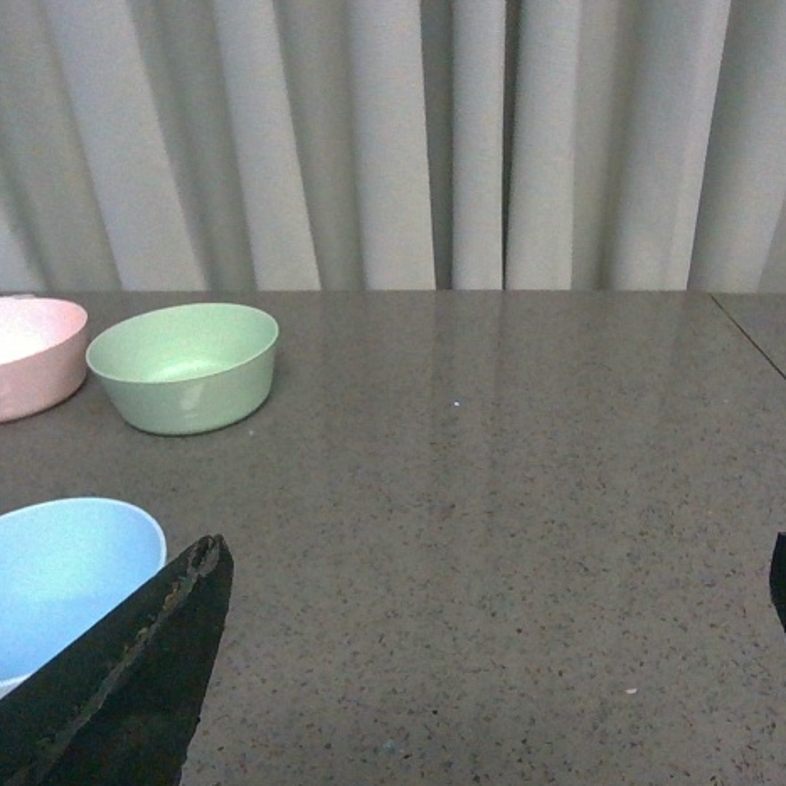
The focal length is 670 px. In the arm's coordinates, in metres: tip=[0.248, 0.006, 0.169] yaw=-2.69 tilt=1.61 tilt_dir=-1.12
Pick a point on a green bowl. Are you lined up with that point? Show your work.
Green bowl: pixel (167, 349)
Spot straight below the gripper: below the picture
Offset right in the picture ~ -0.199 m
Offset up in the picture ~ 0.363 m
Picture right, in the arm's axes = (cos(yaw), sin(yaw)) = (cos(-2.69), sin(-2.69)) = (-0.900, -0.436)
Picture up, in the arm's axes = (-sin(yaw), cos(yaw)) = (0.436, -0.900)
Move = offset right * picture right + offset up * picture up = -0.199 * (-0.900, -0.436) + 0.363 * (0.436, -0.900) = (0.337, -0.240) m
Target = tip + move = (0.248, 0.006) + (0.337, -0.240) = (0.585, -0.234) m
Distance to move = sqrt(0.337**2 + (-0.240)**2) = 0.414 m
Lined up (within 0.02 m)? 0.414 >= 0.02, so no
